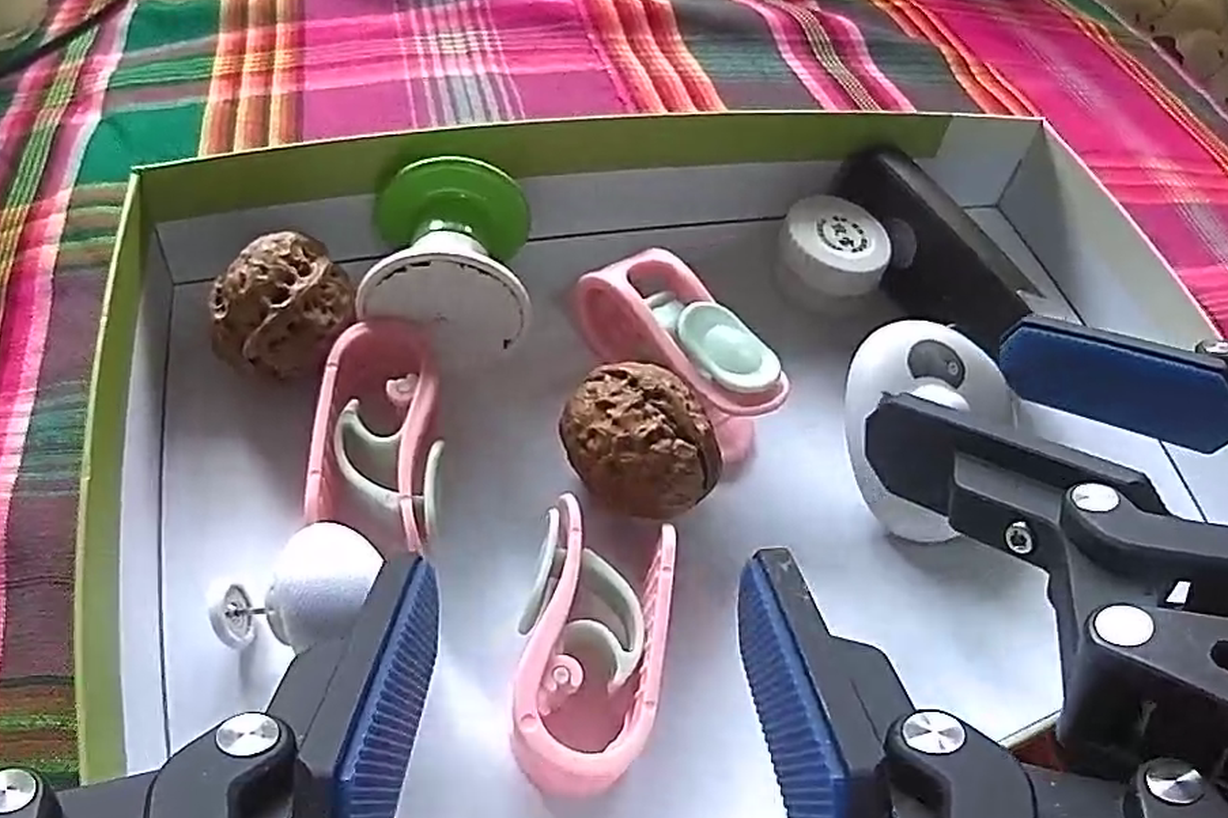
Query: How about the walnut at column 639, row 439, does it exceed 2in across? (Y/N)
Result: N
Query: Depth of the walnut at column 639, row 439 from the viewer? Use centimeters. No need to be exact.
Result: roughly 14cm
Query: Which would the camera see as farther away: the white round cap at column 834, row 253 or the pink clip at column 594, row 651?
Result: the white round cap
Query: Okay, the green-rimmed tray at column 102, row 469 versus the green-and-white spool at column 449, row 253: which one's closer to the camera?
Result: the green-rimmed tray
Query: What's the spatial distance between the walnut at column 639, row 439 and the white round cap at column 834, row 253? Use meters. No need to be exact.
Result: roughly 0.07m
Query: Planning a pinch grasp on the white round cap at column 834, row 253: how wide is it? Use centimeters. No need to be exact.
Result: roughly 3cm
